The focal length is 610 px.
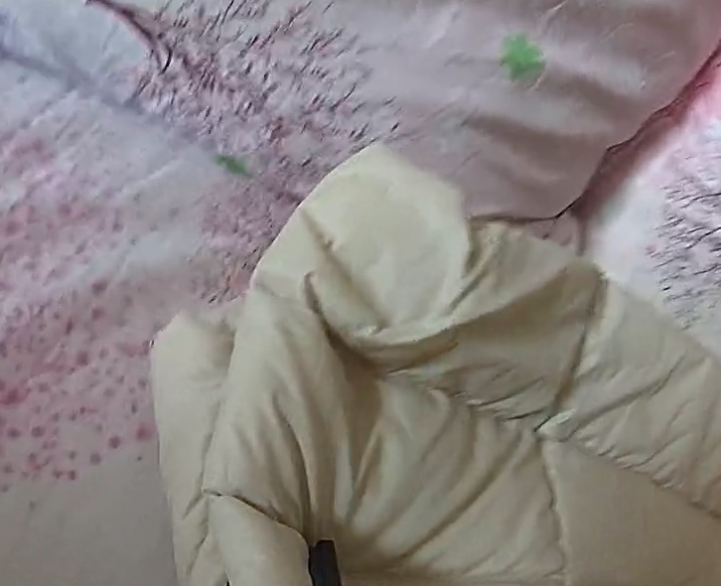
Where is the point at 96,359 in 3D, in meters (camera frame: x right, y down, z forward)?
(-0.075, 0.017, 0.162)

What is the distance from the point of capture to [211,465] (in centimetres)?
11.5

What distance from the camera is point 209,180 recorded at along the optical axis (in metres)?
0.246

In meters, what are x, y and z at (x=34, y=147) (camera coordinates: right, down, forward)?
(-0.116, -0.058, 0.198)

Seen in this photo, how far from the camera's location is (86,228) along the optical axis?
18.9cm

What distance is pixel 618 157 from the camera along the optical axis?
0.336 m

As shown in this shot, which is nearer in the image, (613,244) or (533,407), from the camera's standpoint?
(533,407)

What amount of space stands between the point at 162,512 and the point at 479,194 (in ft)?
0.628

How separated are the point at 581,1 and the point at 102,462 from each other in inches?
10.24

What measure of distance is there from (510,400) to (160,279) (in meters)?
0.117

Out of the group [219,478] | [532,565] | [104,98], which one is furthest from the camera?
[104,98]

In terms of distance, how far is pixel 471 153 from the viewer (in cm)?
25.5

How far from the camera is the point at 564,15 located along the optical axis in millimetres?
241

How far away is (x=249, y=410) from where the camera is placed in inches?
4.71

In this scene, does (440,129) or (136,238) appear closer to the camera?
(136,238)

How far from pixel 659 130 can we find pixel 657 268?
0.083 meters

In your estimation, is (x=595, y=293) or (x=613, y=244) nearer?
(x=595, y=293)

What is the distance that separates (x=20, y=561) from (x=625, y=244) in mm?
338

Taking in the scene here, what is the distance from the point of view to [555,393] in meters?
0.161

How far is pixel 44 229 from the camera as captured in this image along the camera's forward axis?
17.8 cm

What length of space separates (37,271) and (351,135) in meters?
0.130

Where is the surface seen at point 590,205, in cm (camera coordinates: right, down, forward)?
(13.7, -5.6, 34.6)

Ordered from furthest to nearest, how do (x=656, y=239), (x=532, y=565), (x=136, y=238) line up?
(x=656, y=239), (x=136, y=238), (x=532, y=565)
